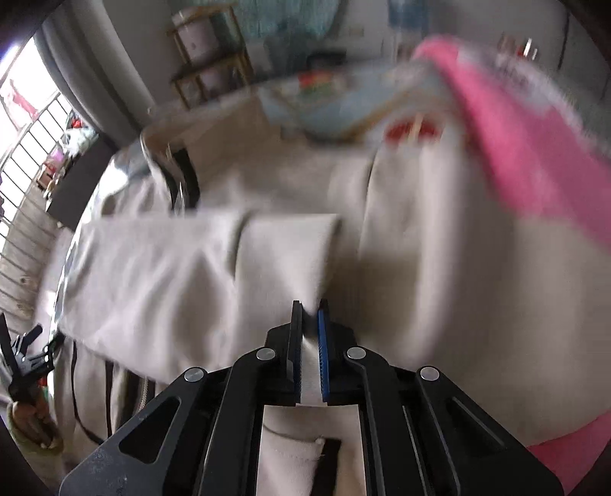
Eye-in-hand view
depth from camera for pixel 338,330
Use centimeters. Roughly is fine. ~10 cm
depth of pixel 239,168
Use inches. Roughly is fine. ~8 in
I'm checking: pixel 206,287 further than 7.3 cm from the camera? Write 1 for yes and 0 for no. 1
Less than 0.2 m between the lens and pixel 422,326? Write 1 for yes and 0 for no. 1
